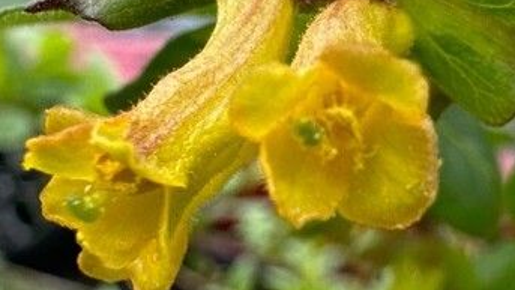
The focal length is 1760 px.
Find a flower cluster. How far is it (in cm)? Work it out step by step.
Pixel: (237, 116)
Endpoints: (42, 209), (418, 68)
Size in the image = sqrt((418 - 42)^2 + (209 - 68)^2) = 402 px
Real size ≈ 2.0 cm
Distance = focal length * real size / size in the image = 1760 * 2.0 / 402 = 8.8 cm
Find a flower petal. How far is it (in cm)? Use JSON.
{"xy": [394, 170], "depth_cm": 8.9}
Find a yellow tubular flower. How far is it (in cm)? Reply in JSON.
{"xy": [162, 140], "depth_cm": 9.1}
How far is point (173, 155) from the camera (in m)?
0.091
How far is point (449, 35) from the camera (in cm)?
10.0
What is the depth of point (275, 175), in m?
0.087
